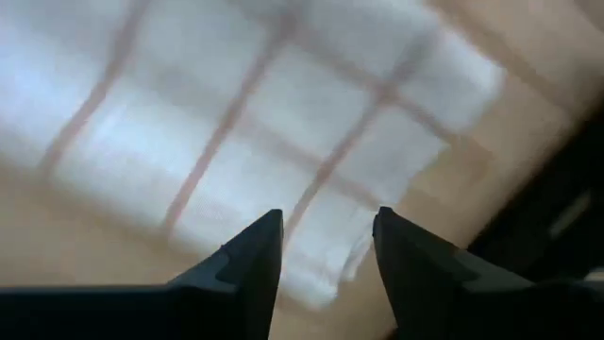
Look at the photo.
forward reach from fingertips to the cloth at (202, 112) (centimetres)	8
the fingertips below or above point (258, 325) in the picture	above
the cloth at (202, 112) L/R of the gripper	left
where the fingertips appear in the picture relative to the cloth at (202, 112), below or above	below
